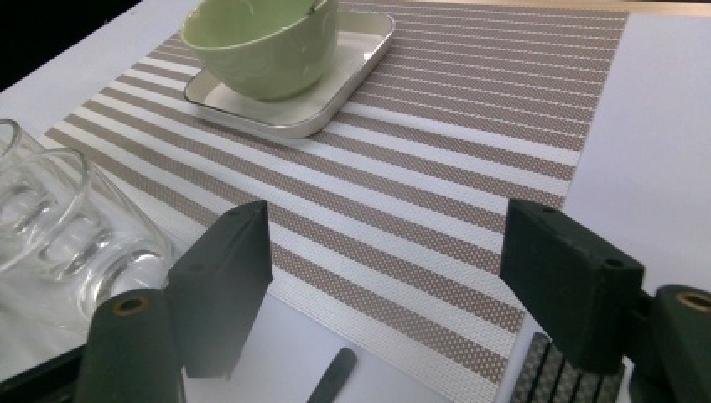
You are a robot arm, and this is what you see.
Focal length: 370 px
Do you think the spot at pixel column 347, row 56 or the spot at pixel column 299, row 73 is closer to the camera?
the spot at pixel column 299, row 73
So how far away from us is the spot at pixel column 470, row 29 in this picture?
0.302 metres
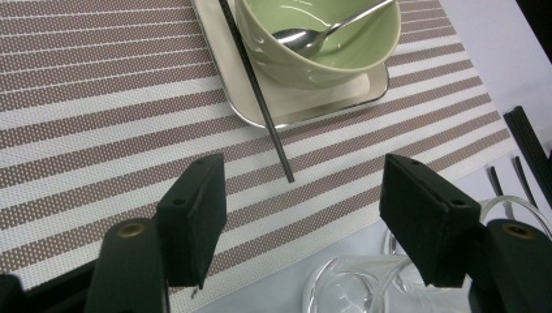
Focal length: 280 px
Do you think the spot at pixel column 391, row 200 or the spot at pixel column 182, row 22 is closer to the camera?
the spot at pixel column 391, row 200
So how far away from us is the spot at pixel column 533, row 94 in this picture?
0.361 metres
